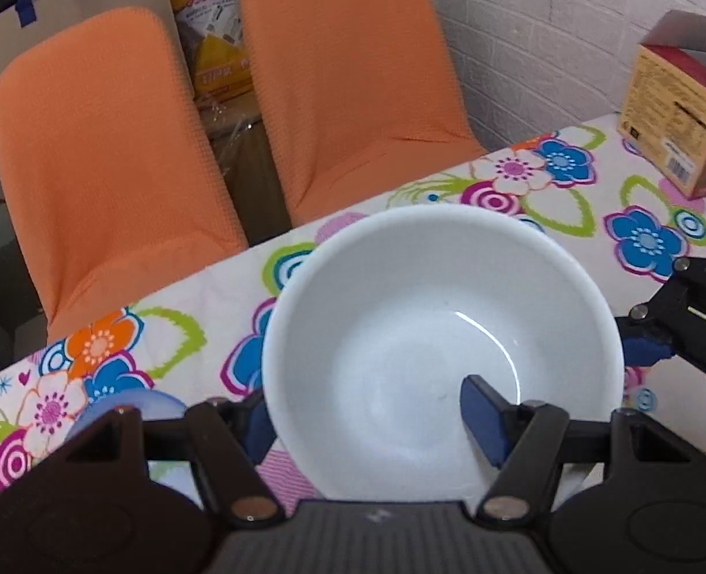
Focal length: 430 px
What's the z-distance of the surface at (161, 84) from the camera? 52.2 centimeters
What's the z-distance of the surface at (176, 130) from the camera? 55.8 centimeters
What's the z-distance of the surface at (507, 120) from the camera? 84.0 centimeters
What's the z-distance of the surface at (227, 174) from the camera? 86.7 centimeters
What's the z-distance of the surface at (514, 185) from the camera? 33.4 centimeters
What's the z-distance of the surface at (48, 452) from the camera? 21.9 centimeters
